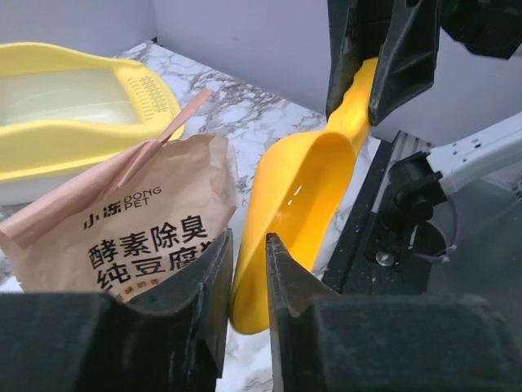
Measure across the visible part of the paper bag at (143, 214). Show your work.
True span ≈ 19.6 cm
Edge pixels: (20, 283), (235, 165)
Apparent span = √((235 − 20)² + (283 − 165)²) = 245 px
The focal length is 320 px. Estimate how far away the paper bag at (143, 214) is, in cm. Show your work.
Depth = focal length × true span / apparent span = 320 × 19.6 / 245 = 25.6 cm
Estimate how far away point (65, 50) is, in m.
0.574
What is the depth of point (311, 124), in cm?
77.1
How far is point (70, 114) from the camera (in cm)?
64.7
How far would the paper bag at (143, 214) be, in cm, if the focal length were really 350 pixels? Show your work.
Depth = focal length × true span / apparent span = 350 × 19.6 / 245 = 28.0 cm
